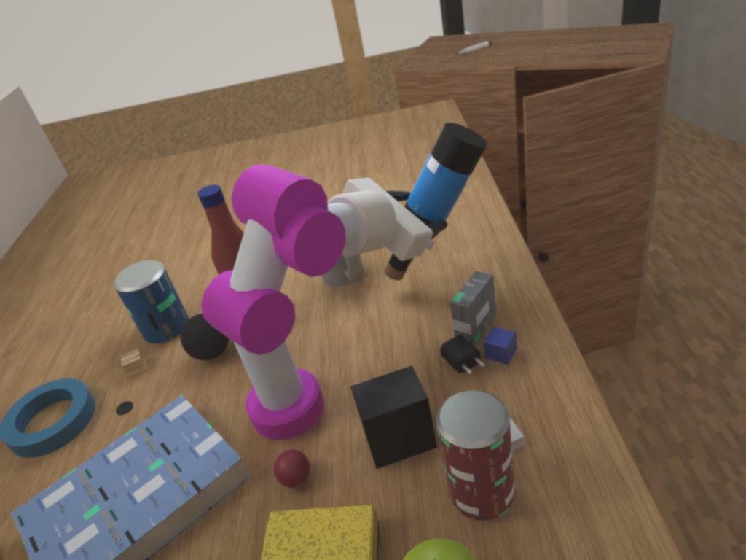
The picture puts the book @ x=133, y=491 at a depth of 64 cm.
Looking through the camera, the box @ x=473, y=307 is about 74 cm away.
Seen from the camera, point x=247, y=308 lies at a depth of 59 cm.
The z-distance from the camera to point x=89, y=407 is 79 cm.
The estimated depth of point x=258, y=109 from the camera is 432 cm.
